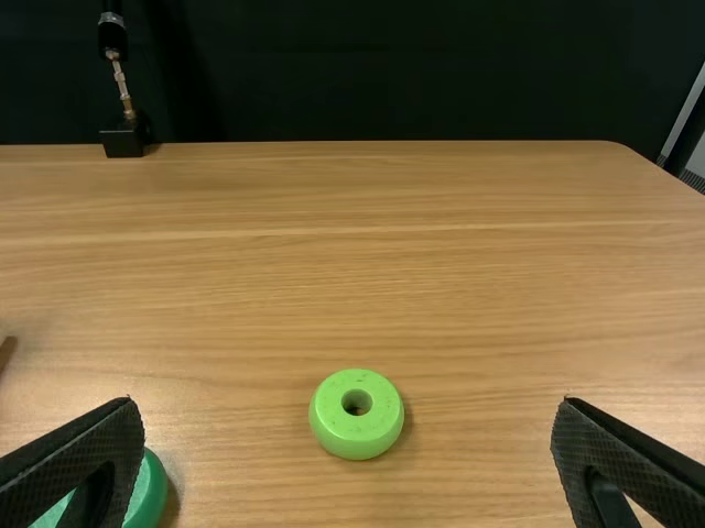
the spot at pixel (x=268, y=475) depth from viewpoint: 226 mm
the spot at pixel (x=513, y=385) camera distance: 277 mm
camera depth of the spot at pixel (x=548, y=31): 659 mm
